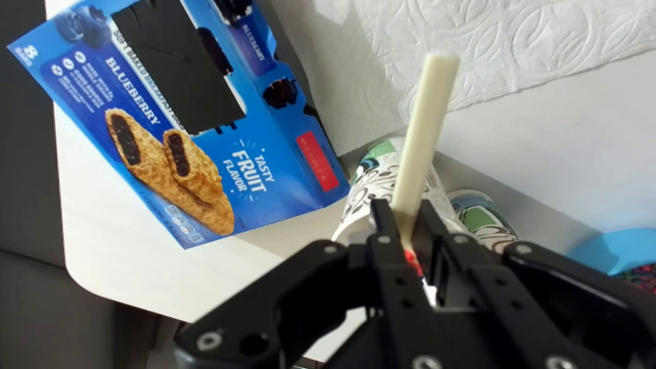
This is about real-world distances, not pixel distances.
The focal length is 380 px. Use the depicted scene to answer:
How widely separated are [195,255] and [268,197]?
161 mm

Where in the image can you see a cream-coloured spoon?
(425, 134)

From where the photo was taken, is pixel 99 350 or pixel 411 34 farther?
pixel 99 350

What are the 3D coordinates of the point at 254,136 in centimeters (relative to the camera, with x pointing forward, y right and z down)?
(26.8, -5.4, -3.6)

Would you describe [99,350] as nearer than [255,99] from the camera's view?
No

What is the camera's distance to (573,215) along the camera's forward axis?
0.330 m

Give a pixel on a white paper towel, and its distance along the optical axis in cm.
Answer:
[487,51], 26.0 cm

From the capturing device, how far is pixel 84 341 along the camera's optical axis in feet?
3.346

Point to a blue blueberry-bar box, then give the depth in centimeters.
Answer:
(266, 154), 27.6 centimeters

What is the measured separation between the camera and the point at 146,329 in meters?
1.428

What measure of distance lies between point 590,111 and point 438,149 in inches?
4.33

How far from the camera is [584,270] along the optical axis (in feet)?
0.360

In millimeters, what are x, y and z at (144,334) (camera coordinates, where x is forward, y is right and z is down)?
(1394, -690, 552)

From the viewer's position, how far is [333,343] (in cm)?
46.9

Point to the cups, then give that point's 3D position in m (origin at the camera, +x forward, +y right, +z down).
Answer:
(382, 180), at (0.237, 0.032, -0.004)

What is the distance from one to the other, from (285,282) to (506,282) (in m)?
0.058

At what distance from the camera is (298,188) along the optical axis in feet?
0.958

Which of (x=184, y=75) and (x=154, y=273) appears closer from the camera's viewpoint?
(x=184, y=75)

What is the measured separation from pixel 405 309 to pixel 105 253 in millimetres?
431

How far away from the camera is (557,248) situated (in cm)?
35.3

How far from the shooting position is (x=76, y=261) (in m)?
0.433
